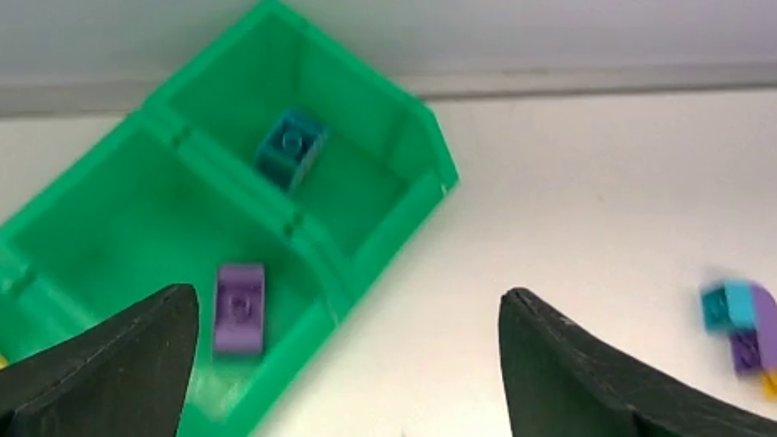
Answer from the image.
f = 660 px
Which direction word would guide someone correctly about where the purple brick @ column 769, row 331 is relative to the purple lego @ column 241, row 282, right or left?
right
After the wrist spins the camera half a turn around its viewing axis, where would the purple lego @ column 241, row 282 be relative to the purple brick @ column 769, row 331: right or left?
right
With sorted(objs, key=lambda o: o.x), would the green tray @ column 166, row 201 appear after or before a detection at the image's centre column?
before
